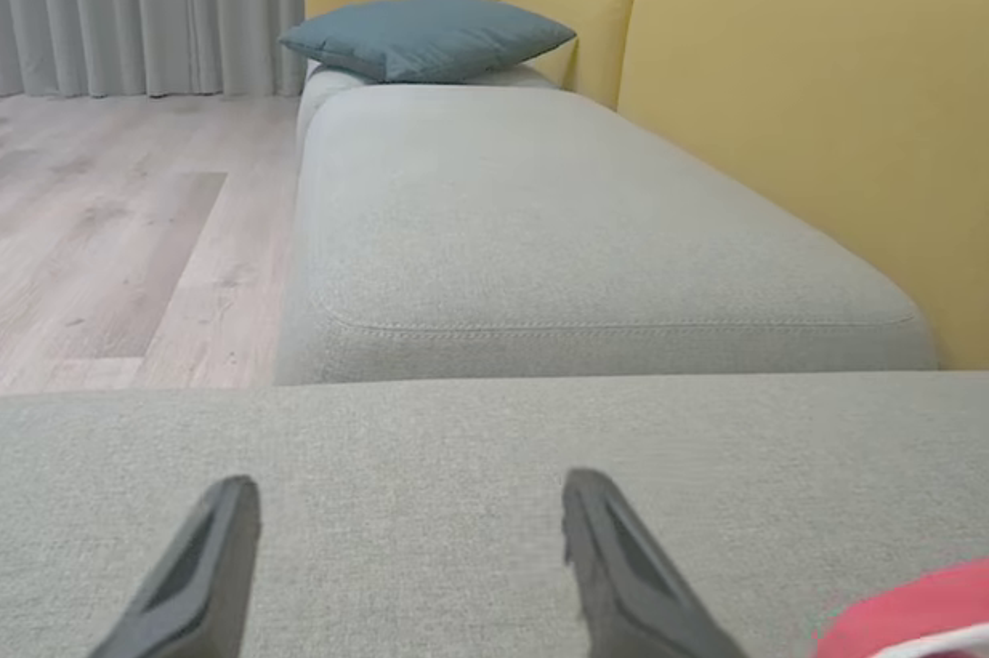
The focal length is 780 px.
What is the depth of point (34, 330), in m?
1.35
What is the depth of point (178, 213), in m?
1.96
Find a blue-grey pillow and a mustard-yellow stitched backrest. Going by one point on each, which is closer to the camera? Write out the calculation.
Blue-grey pillow: pixel (422, 34), depth ≈ 156.8 cm
Mustard-yellow stitched backrest: pixel (984, 88), depth ≈ 65.5 cm
Depths: 65.5 < 156.8
Closer to the camera: mustard-yellow stitched backrest
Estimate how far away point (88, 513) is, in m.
0.34
